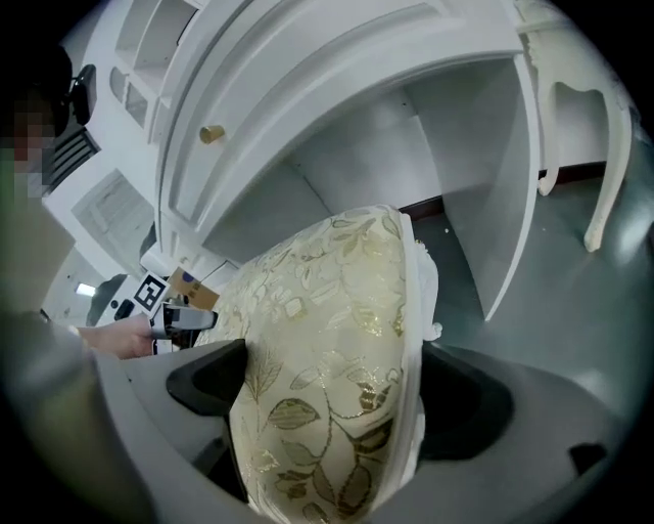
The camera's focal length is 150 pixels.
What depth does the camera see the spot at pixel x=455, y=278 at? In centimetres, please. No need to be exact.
46 centimetres
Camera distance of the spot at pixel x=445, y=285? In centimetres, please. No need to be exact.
48 centimetres
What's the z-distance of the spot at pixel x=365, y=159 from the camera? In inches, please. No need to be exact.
20 inches
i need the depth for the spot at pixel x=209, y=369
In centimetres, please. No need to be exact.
5 centimetres
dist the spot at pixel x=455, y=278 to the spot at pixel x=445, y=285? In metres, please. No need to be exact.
0.04 metres
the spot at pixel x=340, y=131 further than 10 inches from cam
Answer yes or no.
yes
